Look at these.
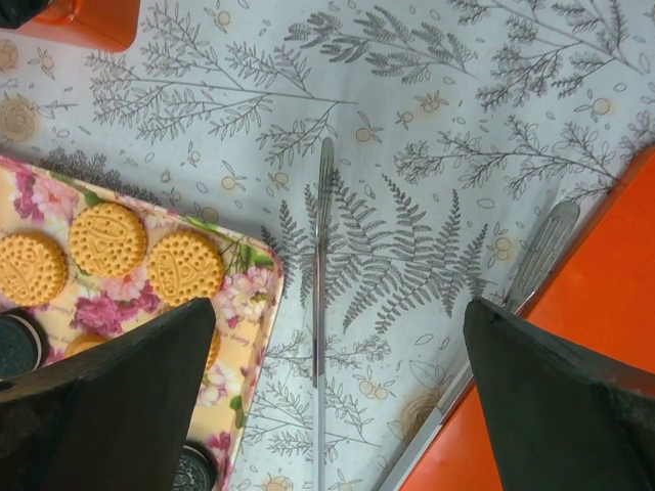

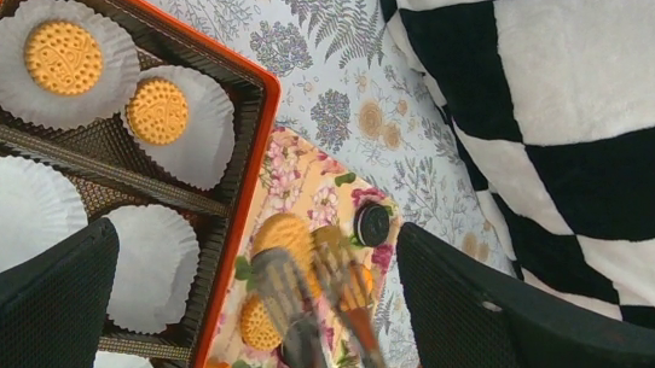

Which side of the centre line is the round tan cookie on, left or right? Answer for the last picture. left
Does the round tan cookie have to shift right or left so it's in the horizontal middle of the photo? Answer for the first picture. right
